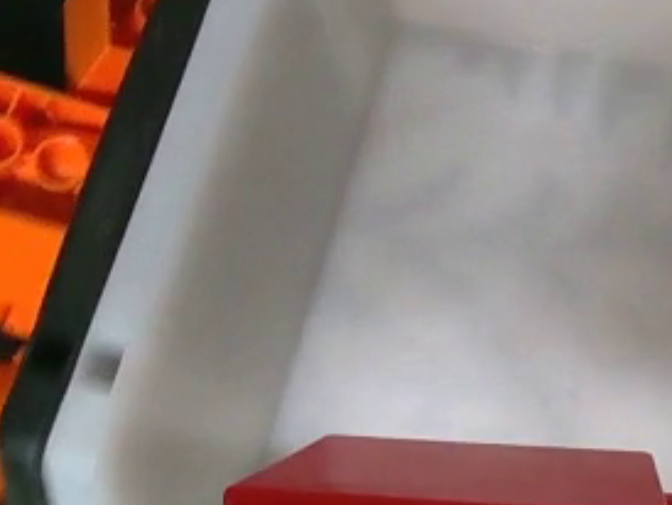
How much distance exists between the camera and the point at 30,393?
16.2 centimetres

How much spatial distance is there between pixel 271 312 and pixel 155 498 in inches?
1.99

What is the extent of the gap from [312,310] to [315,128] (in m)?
0.047

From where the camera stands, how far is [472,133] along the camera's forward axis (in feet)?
0.793

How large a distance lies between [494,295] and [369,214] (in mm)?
38

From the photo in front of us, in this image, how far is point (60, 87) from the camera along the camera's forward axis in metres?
0.272

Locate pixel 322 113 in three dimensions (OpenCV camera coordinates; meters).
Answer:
(-0.003, -0.030, 0.213)

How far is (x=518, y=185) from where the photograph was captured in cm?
23.5

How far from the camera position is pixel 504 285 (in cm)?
22.8

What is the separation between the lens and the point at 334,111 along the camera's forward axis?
0.222m

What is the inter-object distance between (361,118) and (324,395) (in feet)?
0.228

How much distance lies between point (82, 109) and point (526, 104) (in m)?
0.110

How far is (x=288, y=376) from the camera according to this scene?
0.230 metres

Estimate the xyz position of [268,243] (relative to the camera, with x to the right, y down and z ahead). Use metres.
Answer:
(-0.013, -0.002, 0.201)

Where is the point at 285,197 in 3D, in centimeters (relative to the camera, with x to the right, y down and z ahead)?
(-1.0, -1.1, 20.4)

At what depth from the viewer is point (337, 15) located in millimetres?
208

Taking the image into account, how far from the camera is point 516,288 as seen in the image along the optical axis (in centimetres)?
22.7

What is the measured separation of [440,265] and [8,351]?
11.1cm
